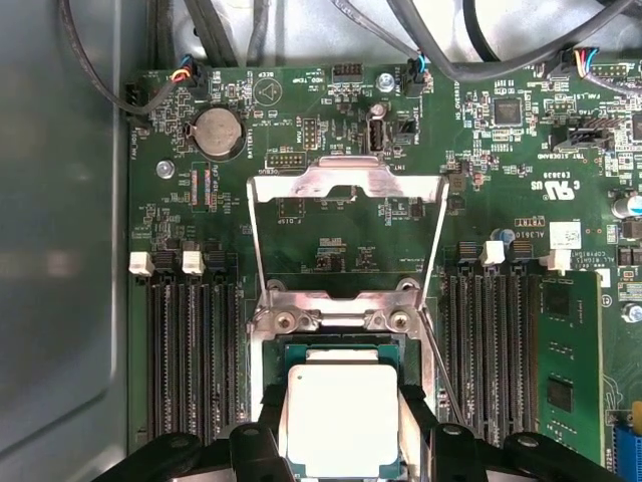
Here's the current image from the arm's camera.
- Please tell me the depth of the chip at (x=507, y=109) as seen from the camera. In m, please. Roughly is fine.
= 0.17
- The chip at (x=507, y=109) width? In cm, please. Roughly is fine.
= 1
